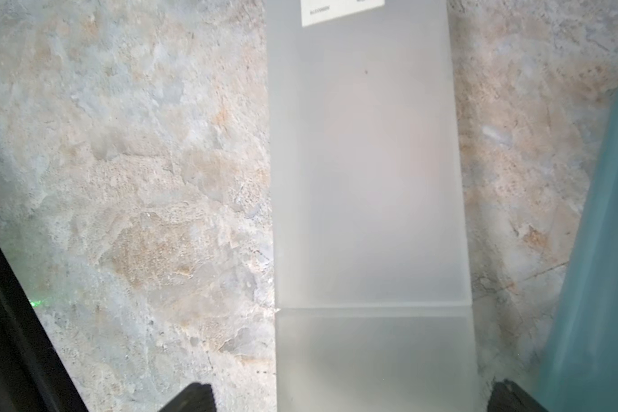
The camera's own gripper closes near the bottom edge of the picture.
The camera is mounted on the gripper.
Q1. Project the fingertip-to-shelved frosted case seen at [376, 345] vector onto the approach axis: how long is it? In cm, please. Round it.
A1. 2

